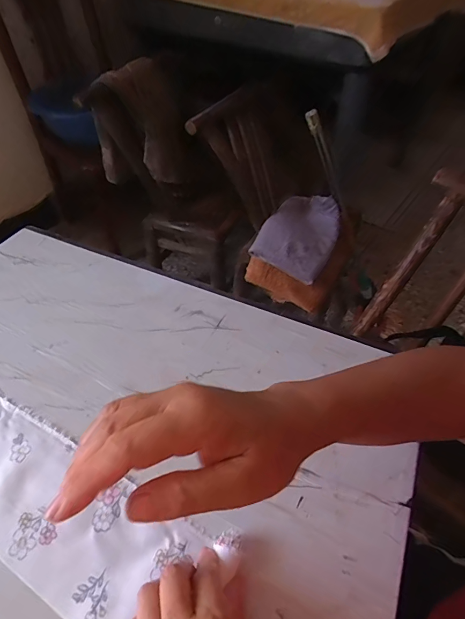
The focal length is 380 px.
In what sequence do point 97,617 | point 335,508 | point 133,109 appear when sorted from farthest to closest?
1. point 133,109
2. point 335,508
3. point 97,617

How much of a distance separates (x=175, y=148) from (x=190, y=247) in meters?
0.29

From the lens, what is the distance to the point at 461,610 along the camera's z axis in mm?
416

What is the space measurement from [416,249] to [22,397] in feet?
2.17

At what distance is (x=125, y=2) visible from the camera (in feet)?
4.01

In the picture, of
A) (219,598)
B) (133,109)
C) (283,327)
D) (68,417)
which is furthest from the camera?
(133,109)

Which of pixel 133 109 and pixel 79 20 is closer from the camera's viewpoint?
pixel 133 109

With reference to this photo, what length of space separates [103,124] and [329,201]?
1.999 ft

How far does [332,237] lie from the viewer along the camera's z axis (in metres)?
0.95

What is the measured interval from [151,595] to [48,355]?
0.28 m

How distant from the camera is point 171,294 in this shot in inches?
20.17

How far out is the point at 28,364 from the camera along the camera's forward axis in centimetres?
43.9

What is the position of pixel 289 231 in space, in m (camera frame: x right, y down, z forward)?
(0.142, -0.193, 0.947)

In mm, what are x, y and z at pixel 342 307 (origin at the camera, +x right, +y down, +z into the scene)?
(352, -7, 1228)

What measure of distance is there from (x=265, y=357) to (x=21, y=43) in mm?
1393

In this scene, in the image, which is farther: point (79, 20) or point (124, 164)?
point (79, 20)

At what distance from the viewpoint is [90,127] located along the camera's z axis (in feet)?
3.44

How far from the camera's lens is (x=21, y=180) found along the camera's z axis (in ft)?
4.92

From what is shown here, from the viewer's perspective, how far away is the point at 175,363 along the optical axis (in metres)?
0.44

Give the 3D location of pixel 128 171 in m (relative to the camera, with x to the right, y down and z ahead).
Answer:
(-0.293, -0.390, 1.077)

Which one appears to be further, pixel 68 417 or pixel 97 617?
pixel 68 417

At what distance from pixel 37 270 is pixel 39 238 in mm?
77

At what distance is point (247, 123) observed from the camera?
0.97 m
